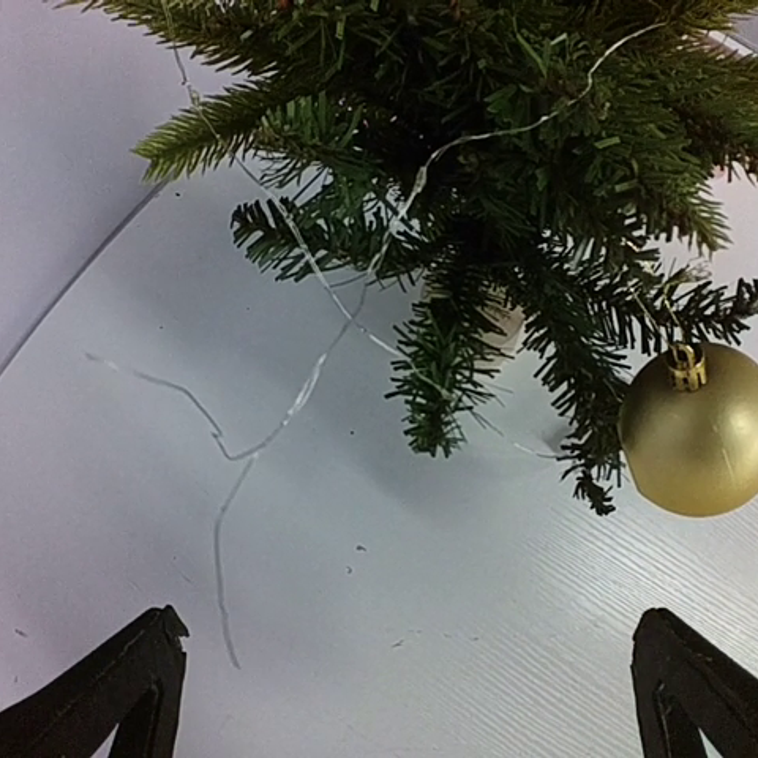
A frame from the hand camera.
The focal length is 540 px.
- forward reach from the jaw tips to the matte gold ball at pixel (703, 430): 5.7 centimetres
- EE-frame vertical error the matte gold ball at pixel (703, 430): Up by 1.3 centimetres
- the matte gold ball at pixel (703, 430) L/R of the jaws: Right
